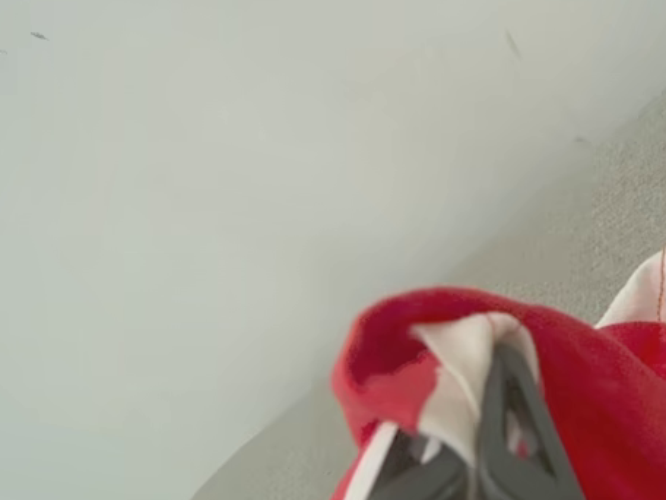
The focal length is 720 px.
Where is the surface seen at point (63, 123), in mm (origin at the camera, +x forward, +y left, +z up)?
(566, 186, 88)

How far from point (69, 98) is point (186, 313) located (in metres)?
0.239

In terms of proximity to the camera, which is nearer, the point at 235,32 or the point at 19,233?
the point at 235,32

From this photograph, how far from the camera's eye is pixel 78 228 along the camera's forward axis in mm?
651

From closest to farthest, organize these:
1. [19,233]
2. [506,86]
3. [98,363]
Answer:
1. [506,86]
2. [19,233]
3. [98,363]

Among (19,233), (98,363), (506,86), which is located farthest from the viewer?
(98,363)

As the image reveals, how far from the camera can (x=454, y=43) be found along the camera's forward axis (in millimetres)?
446

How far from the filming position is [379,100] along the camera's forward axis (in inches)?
19.31

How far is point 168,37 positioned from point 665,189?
33.4cm

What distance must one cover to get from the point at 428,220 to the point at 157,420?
1.567ft

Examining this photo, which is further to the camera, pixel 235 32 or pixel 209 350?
pixel 209 350

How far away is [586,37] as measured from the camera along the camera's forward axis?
42.1cm

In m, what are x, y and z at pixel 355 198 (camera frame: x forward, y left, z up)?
(0.562, -0.018, 0.039)

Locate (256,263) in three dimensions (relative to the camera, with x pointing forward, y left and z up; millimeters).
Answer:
(642, 63, -13)

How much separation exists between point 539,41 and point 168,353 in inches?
19.82

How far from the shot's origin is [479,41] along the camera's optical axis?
0.442 m

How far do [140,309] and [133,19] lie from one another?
0.310 m

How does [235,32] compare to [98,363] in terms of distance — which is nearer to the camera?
[235,32]

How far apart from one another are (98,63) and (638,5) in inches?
13.67

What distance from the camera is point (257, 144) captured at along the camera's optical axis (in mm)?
541

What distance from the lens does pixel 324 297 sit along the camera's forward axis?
66.0 centimetres

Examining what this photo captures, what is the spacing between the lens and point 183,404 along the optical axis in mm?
846

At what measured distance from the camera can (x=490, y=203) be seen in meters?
0.538
